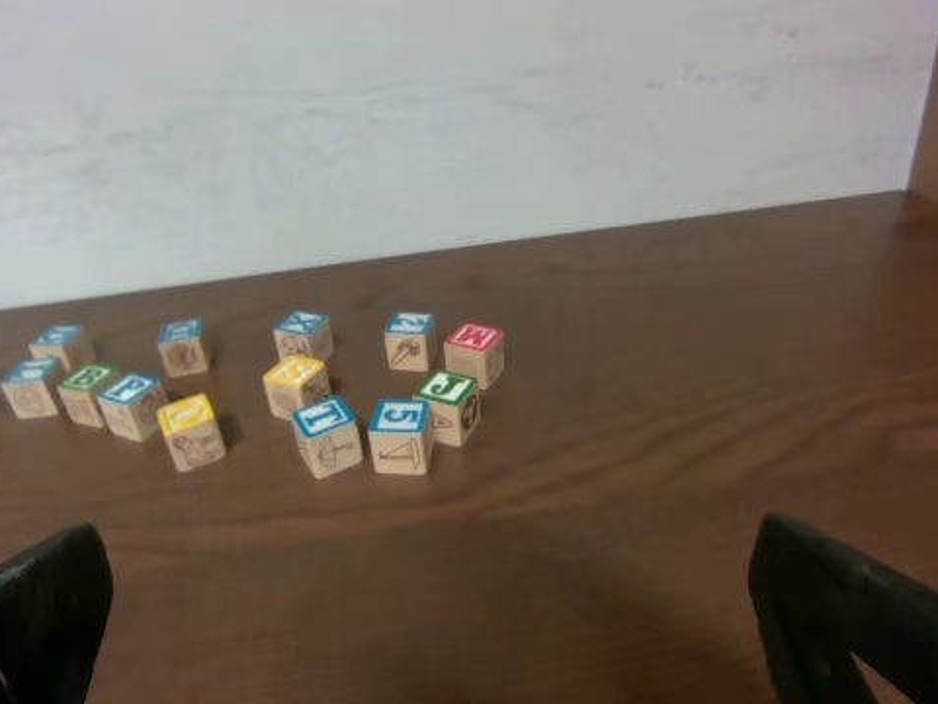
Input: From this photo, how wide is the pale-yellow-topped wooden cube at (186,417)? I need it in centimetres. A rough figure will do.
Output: 3 centimetres
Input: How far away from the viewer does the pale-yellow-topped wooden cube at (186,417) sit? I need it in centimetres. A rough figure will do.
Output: 37 centimetres
